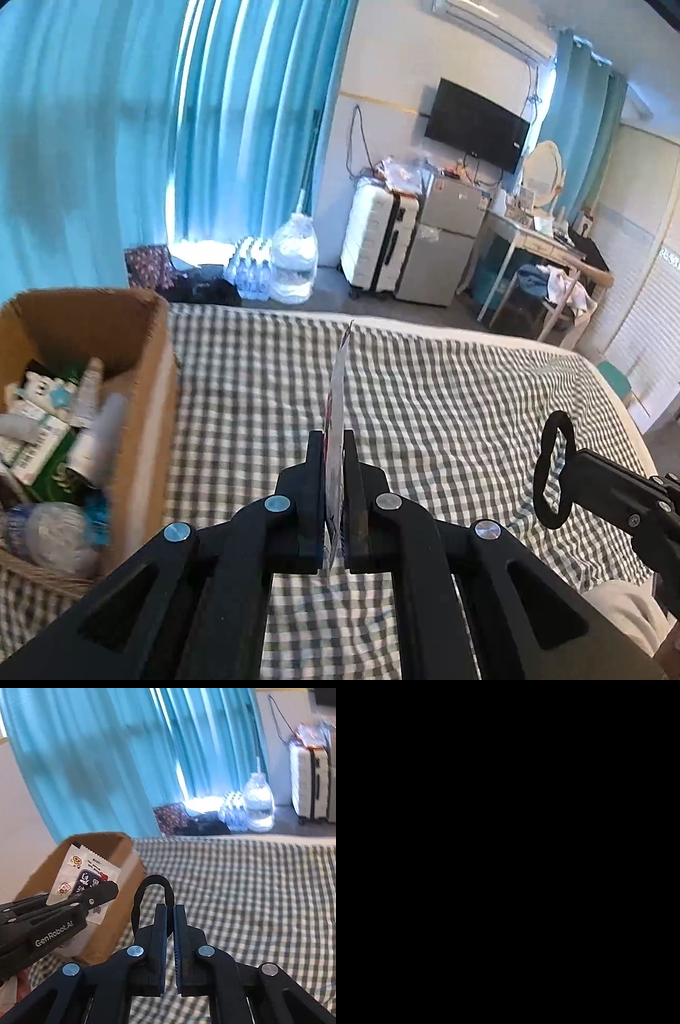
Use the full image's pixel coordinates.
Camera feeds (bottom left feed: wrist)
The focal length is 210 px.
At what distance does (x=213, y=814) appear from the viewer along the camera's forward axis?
1.813 meters

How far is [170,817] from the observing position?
1.750 metres

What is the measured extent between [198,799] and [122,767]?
3.552 ft

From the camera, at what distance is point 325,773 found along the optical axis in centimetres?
110.1

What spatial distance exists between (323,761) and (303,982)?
151.7cm

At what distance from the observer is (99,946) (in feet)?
1.161

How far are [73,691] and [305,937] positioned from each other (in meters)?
1.420

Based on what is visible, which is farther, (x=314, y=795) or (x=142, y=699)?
(x=142, y=699)

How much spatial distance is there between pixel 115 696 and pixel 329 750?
5.289 ft

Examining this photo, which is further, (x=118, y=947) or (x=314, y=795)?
(x=314, y=795)

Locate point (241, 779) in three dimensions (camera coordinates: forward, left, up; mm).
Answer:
(1860, -726, 755)

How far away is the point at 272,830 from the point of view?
4.920ft

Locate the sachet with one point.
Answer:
(84, 873)

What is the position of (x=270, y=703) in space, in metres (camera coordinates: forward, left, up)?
(1.240, -0.870, 1.297)

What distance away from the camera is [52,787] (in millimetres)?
846

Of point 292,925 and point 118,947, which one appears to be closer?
point 292,925

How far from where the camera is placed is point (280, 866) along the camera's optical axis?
404 millimetres

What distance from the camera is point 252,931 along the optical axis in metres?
0.328

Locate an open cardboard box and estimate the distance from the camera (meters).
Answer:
(119, 846), 0.416 meters
